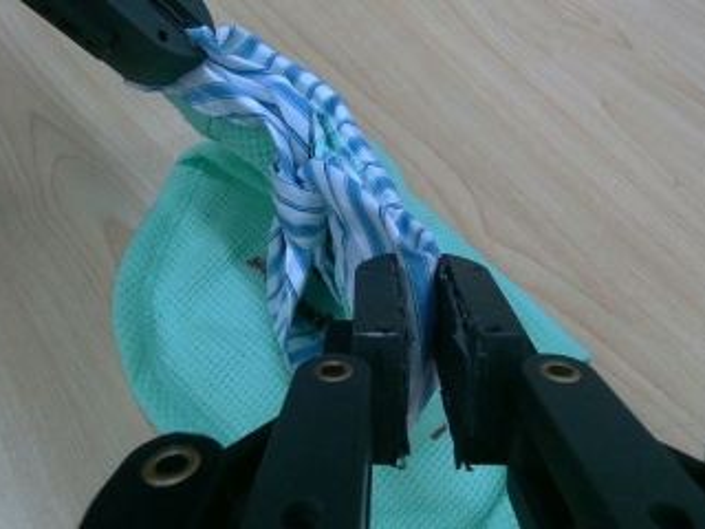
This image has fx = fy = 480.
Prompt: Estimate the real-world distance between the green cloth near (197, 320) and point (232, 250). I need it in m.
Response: Roughly 0.031 m.

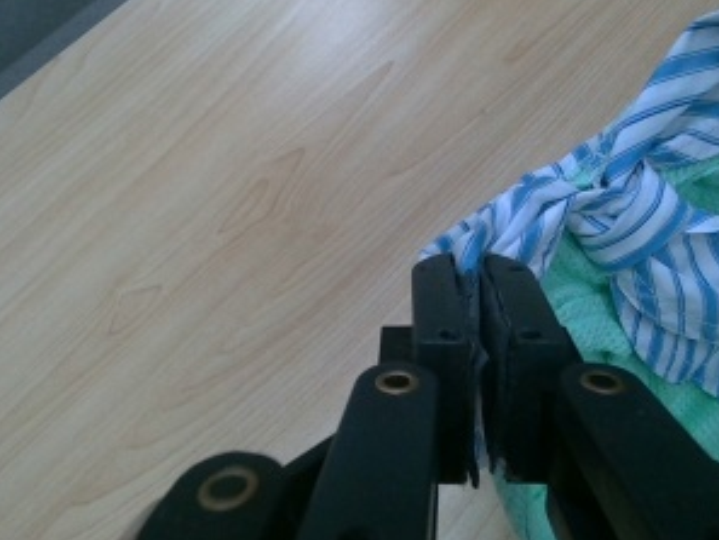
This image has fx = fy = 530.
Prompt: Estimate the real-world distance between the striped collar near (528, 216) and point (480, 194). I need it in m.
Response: Roughly 0.153 m.

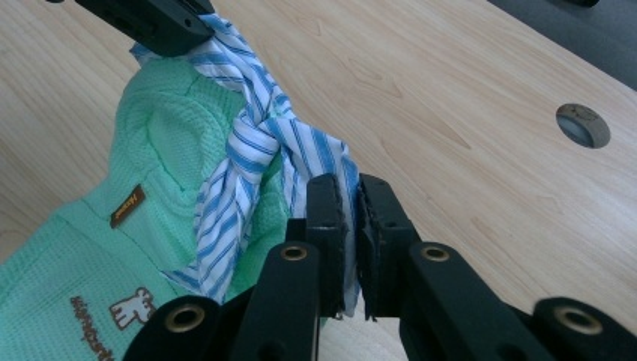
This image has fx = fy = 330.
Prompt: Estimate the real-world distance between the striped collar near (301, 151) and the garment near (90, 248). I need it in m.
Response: Roughly 0.180 m.

